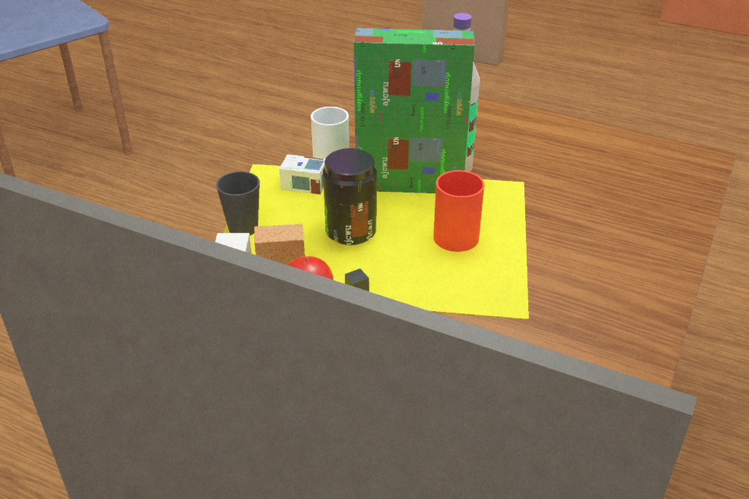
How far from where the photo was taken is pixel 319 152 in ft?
5.185

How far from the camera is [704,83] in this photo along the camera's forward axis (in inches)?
125.19

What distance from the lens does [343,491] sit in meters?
0.892

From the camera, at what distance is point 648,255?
1.395m

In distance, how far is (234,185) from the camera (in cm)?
142.9

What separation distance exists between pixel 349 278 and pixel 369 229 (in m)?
0.132

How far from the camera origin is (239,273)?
2.501 ft

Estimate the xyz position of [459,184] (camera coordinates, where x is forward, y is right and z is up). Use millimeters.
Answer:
(1405, 143, 109)

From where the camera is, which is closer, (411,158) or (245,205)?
(245,205)

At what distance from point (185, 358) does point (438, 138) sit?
725 millimetres

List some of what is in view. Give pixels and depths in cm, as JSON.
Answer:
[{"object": "box", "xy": [413, 104], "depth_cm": 142.3}, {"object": "cube", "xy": [357, 279], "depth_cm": 129.9}]

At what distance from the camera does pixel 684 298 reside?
131.0 centimetres

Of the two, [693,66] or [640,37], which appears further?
[640,37]

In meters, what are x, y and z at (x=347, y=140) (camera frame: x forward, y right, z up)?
(1.583, -0.051, 0.206)

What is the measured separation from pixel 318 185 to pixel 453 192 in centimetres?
25.8

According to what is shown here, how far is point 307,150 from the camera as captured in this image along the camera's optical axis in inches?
110.32

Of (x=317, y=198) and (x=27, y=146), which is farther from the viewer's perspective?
(x=27, y=146)

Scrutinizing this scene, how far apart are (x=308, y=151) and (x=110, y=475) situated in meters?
1.784
